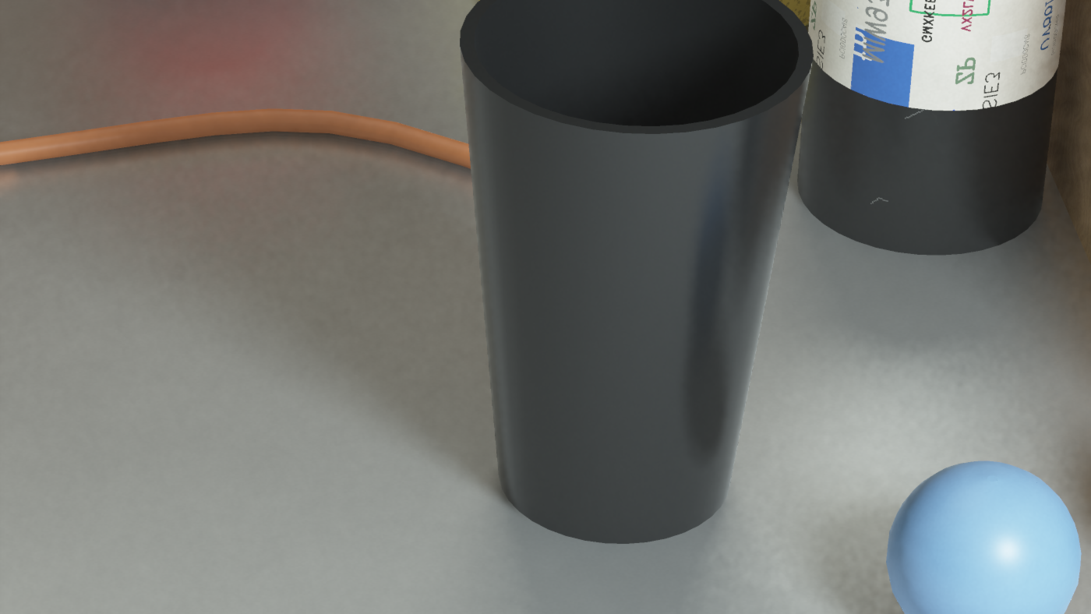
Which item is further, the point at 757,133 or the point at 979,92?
the point at 979,92

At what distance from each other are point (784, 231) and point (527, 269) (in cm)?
15.8

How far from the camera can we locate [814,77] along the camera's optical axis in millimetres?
983

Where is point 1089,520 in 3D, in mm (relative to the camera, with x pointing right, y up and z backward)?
(118, -46, -897)

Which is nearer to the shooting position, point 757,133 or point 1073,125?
point 757,133

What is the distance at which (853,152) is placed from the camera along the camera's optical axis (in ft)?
3.209

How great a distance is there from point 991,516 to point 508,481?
0.376 feet

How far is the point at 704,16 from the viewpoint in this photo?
0.875 metres

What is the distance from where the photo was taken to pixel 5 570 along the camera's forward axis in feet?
2.851

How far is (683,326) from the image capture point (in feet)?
2.786

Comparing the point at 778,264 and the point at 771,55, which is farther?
the point at 778,264

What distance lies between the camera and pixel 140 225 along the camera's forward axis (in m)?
0.985

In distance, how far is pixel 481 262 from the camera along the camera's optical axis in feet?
2.846

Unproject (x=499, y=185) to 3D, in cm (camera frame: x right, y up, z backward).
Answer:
(-0.9, 2.5, -84.1)

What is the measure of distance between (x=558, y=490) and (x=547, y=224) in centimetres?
7.0

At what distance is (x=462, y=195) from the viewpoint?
100.1cm

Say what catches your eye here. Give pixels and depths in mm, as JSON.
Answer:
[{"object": "cup", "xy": [626, 244], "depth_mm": 833}]

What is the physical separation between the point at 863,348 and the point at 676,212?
133 millimetres
